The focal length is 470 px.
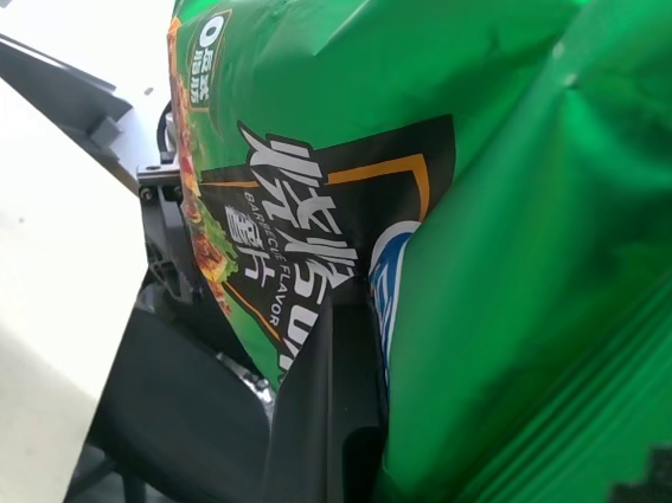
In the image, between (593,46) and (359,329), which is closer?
(593,46)

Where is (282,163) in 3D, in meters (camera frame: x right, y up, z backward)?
(-0.010, 0.017, -0.090)

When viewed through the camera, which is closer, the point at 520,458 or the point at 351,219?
the point at 520,458

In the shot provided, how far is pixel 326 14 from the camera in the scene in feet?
0.23

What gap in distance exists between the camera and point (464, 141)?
0.06 meters

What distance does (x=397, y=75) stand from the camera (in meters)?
0.06

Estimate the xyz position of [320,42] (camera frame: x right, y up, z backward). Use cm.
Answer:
(-0.2, 3.1, -6.8)

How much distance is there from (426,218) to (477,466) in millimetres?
34

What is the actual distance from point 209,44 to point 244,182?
0.104 ft

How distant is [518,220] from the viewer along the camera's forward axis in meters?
0.06

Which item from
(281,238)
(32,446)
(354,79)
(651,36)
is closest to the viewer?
(651,36)

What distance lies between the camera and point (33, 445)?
278 millimetres

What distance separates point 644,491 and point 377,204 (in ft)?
0.16

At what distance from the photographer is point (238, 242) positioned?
0.435 ft

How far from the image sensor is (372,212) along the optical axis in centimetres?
7.9

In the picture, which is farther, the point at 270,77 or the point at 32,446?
the point at 32,446

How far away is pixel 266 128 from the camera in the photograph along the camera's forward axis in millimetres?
87

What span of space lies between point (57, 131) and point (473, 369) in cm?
83.0

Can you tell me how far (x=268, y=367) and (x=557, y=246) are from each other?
0.10 metres

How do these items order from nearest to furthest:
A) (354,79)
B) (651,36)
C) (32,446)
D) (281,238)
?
(651,36), (354,79), (281,238), (32,446)

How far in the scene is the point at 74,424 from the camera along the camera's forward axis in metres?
0.32

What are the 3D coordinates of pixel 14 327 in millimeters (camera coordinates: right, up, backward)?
(-236, -56, -337)

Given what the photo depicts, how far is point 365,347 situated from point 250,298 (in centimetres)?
7.5
